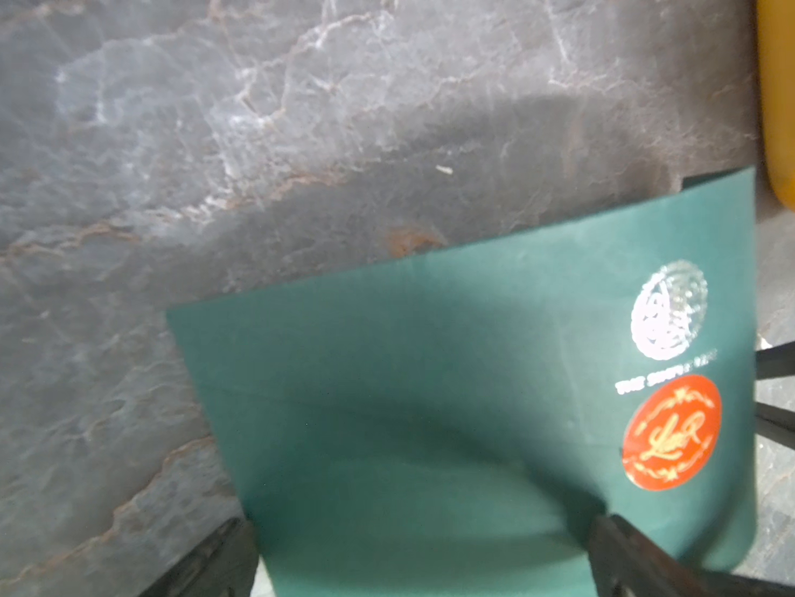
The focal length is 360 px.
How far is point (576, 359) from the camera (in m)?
0.09
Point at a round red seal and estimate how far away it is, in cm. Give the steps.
Pixel: (674, 425)
Endpoints: (630, 478), (717, 391)
Size in pixels = √((717 - 630)² + (478 - 391)²) = 123 px
Actual size ≈ 3.5 cm
Depth = focal length · actual size / size in pixels = 360 · 3.5 / 123 = 10.2 cm
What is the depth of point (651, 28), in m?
0.14
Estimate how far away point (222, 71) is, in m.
0.08
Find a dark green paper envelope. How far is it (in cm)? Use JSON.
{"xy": [419, 412], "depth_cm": 9.0}
